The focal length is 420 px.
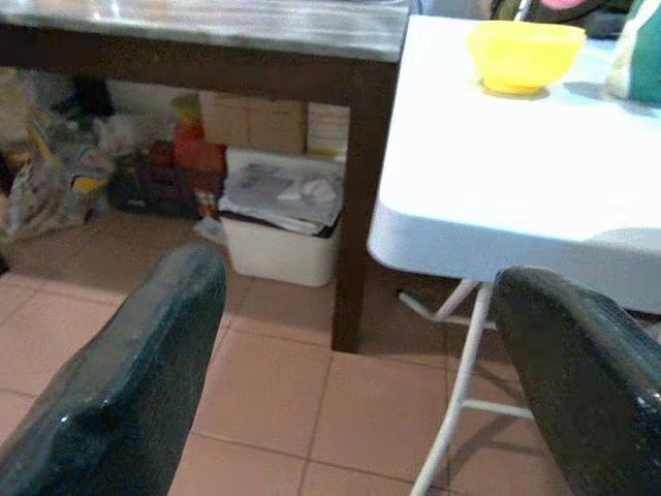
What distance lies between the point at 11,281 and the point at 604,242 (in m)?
1.418

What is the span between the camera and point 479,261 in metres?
0.225

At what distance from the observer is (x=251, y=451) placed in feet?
2.759

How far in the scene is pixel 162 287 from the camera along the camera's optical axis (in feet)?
0.247

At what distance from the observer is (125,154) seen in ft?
4.412

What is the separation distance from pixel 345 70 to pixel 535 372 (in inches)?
23.58

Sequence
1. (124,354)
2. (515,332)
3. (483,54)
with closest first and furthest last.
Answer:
(124,354)
(515,332)
(483,54)

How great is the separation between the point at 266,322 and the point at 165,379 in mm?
1051

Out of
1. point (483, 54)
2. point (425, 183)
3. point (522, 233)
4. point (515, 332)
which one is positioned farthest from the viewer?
point (483, 54)

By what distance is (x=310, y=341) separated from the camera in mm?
1050

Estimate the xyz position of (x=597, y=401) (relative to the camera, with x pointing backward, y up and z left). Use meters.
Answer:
(-0.066, -0.024, -0.041)

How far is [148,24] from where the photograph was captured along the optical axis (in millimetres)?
605

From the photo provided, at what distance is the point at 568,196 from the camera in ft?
0.805

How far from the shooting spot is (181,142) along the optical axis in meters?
1.277

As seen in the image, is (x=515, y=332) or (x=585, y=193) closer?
(x=515, y=332)

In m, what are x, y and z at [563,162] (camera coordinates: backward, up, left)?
(-0.286, 0.058, -0.156)

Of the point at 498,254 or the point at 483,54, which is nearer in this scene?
the point at 498,254

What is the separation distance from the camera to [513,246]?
21.6 centimetres

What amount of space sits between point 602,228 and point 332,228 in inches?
32.59

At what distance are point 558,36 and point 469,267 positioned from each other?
289 mm

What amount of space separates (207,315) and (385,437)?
0.884 m

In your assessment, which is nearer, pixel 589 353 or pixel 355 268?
pixel 589 353

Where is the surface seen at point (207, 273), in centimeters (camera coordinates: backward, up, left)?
(-8.5, -0.5, 2.6)
